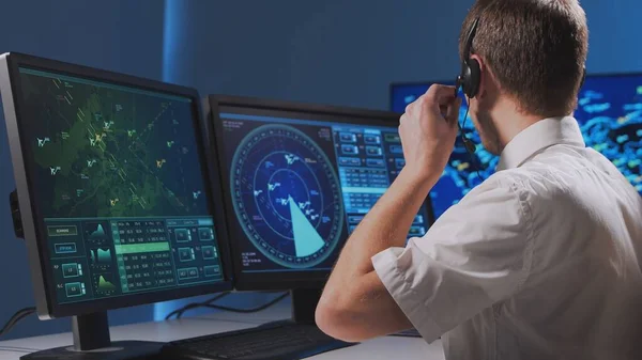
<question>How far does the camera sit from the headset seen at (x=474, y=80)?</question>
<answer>It's about 1.95 metres away.</answer>
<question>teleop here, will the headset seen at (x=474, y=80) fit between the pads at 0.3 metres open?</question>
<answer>Yes</answer>
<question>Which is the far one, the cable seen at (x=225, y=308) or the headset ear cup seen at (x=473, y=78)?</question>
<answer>That's the cable.</answer>
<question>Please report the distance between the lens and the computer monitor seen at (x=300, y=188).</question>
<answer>Roughly 2.46 metres from the viewpoint.</answer>
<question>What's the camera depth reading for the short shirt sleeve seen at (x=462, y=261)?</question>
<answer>Roughly 1.72 metres.</answer>
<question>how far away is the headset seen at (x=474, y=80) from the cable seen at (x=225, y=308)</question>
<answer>Close to 0.95 metres.</answer>
